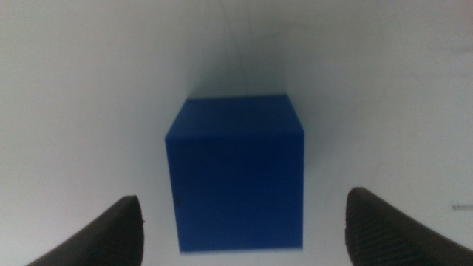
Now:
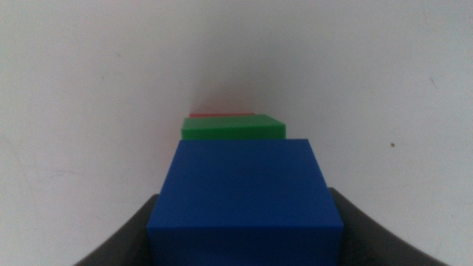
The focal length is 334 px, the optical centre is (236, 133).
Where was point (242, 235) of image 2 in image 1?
moved
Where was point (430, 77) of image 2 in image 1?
out of view
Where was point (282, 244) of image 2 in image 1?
moved
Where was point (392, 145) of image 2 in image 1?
out of view
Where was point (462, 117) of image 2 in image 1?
out of view
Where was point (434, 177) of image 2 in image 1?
out of view
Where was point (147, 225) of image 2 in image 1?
on the gripper
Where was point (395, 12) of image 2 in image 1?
out of view
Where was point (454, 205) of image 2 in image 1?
out of view
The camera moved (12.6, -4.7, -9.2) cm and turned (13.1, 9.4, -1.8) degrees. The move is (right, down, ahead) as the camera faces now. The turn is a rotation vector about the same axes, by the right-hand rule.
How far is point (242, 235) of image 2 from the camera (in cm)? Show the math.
Same point in image 1: it moved, so can't triangulate
Estimated depth ≈ 9.9 cm
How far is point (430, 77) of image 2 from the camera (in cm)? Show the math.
Same point in image 1: out of view, so can't triangulate
Estimated depth ≈ 28.1 cm
